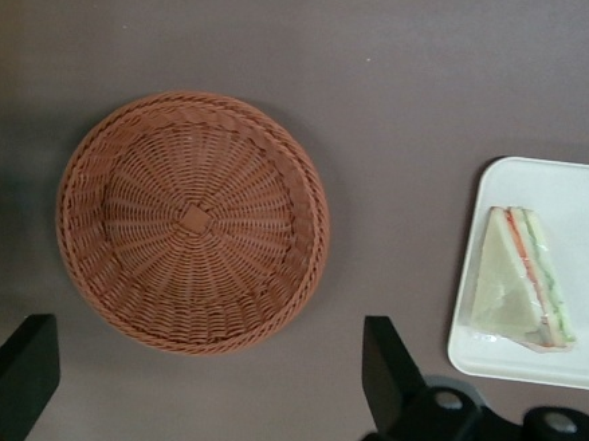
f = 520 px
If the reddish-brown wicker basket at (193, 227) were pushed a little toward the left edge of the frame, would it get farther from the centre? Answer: yes
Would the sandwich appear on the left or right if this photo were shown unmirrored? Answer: right
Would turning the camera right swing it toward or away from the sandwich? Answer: toward
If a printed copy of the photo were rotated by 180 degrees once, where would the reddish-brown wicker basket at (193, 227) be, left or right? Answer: right
